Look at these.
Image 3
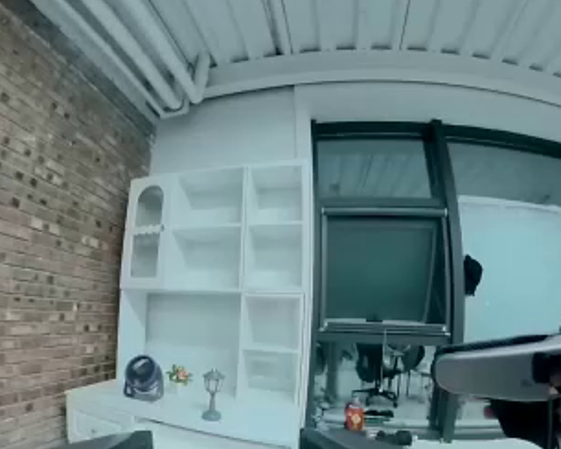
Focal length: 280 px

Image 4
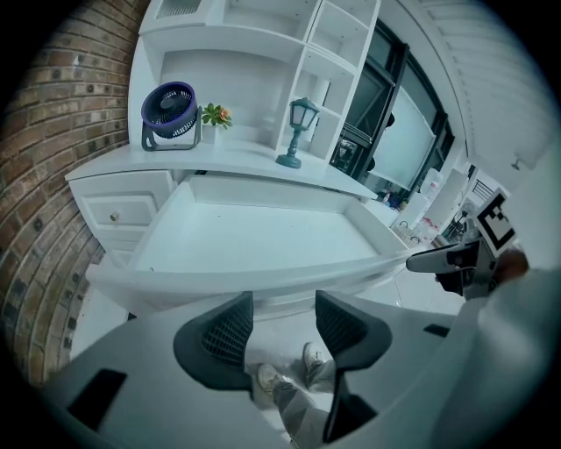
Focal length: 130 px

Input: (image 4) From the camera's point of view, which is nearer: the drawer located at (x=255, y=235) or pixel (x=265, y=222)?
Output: The drawer located at (x=255, y=235)
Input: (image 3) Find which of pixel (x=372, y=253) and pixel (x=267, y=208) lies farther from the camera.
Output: Pixel (x=372, y=253)
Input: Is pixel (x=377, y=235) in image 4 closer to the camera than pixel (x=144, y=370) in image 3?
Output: Yes
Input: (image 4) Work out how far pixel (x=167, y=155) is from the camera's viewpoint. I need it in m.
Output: 0.23m
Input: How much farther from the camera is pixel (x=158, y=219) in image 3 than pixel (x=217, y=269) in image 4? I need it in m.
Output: 1.31m
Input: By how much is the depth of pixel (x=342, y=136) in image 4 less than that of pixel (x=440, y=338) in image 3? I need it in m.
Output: 0.45m
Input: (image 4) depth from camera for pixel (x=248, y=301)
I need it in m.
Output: 0.09m
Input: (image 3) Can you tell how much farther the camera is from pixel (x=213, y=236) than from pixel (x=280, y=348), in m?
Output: 0.33m
